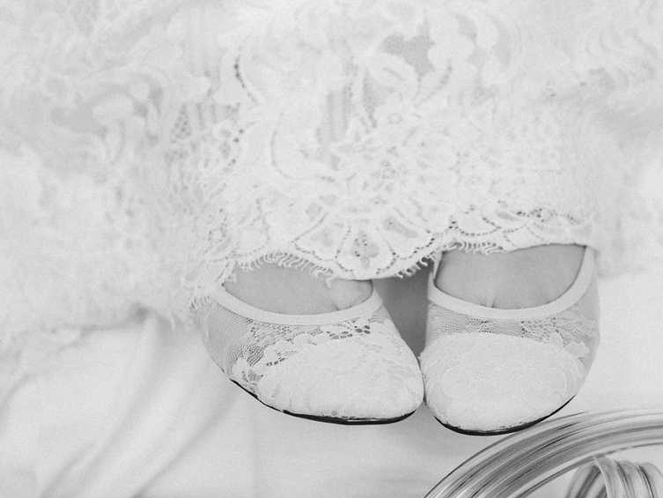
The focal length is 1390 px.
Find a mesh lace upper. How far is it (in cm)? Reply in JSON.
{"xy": [316, 363], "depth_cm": 59.7}
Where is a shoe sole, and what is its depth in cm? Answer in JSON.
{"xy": [328, 417], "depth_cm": 59.0}
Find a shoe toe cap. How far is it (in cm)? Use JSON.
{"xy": [346, 381], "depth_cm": 58.8}
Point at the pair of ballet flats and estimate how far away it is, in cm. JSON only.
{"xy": [392, 378], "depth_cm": 59.1}
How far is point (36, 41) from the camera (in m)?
0.657
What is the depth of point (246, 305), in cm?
62.7
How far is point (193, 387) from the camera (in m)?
0.667
